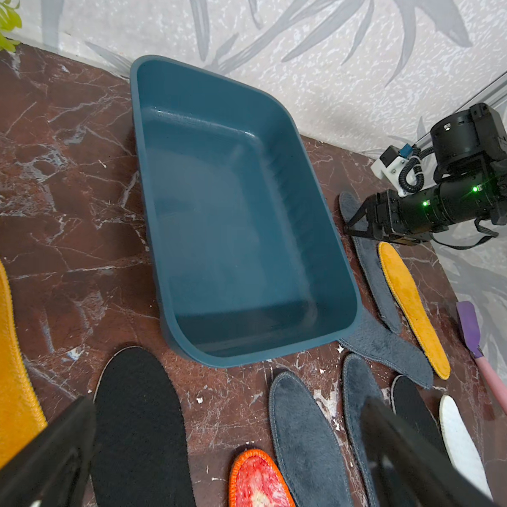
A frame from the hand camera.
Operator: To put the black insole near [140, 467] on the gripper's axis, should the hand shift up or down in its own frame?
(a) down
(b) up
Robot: a
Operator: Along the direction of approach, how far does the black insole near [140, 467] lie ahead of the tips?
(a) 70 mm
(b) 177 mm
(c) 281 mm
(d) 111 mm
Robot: a
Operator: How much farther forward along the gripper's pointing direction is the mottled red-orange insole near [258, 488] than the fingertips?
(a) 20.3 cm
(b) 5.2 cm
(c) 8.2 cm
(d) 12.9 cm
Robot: c
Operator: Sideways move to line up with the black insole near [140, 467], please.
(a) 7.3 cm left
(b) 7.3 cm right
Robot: a
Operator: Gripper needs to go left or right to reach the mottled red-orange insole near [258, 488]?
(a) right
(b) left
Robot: a
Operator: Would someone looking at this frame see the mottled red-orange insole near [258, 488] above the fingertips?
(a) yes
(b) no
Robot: b
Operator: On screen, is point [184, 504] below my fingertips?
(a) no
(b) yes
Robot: b
